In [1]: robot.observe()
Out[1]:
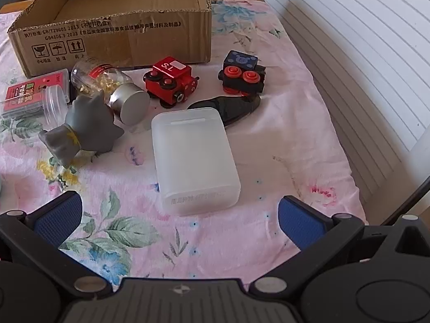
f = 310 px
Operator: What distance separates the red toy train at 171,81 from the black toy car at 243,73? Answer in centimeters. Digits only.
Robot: 8.2
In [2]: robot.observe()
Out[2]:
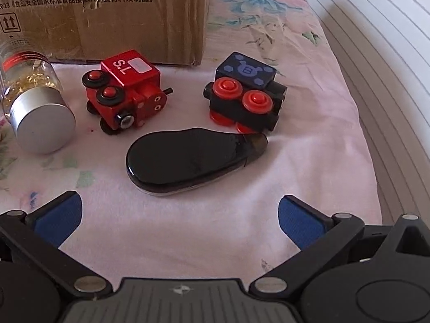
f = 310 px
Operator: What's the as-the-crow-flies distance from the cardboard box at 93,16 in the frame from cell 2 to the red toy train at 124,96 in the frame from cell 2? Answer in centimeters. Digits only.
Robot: 7.5
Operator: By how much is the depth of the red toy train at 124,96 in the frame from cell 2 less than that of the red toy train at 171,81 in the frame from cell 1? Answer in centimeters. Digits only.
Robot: 13.3
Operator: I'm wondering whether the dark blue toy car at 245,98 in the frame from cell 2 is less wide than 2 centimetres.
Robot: no
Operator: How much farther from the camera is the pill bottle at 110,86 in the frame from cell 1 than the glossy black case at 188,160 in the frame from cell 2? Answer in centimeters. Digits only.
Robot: 12.7
